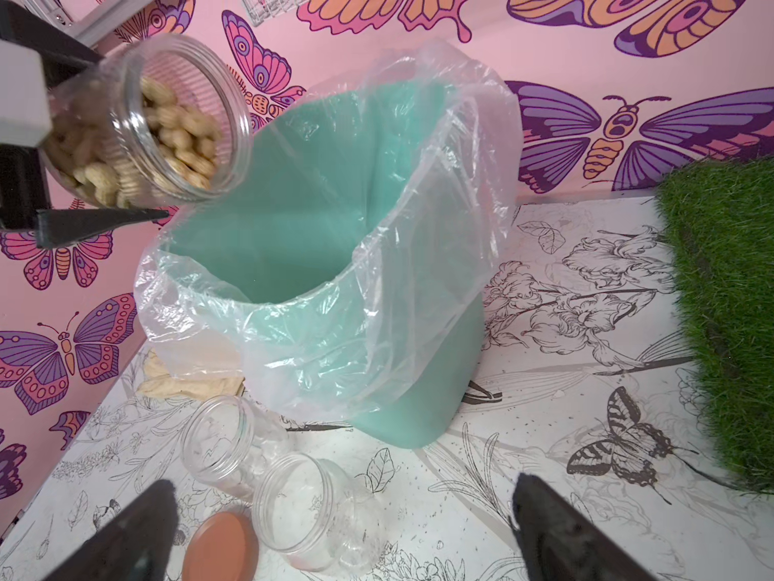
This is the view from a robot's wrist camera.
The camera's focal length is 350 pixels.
Viewed upside down, would the emptied jar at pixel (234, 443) look higher in the photo than the brown lid?
Answer: no
Which is safer from a crop that removes the top part of the photo, the emptied jar or the brown lid?
Answer: the brown lid
